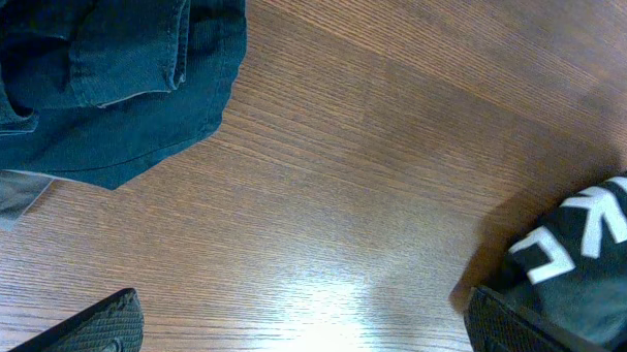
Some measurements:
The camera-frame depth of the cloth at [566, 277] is 30 cm.
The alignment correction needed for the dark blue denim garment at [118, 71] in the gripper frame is 7 cm left and 6 cm up.
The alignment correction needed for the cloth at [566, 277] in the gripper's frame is 23 cm right and 13 cm down.
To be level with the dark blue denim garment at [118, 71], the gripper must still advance 6 cm.
